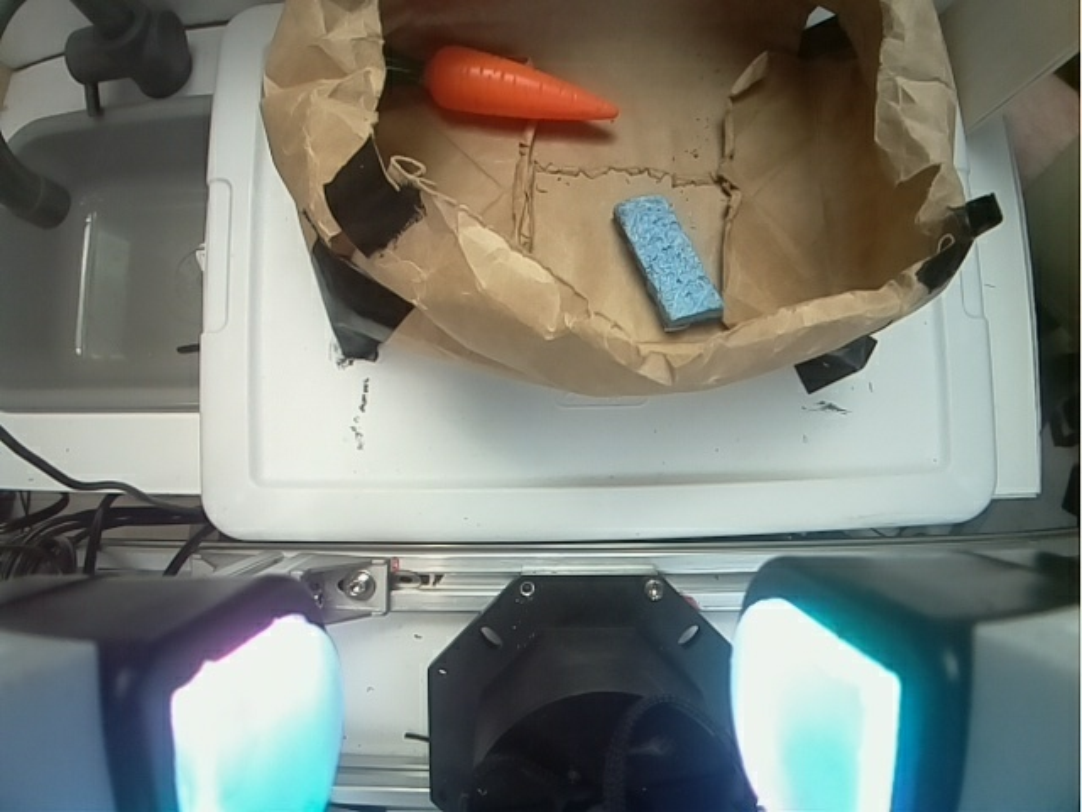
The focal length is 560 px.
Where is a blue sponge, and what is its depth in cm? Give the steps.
Pixel: (685, 295)
Edges: (642, 197), (697, 322)
Apparent span = √((697 − 642)² + (322 − 197)²) = 137 px
Actual span ≈ 6.9 cm
Depth = focal length × actual span ÷ apparent span = 560 × 6.9 ÷ 137 = 28.2 cm
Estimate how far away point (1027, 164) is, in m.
0.28
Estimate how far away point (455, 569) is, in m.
0.28
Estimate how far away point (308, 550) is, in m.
0.29
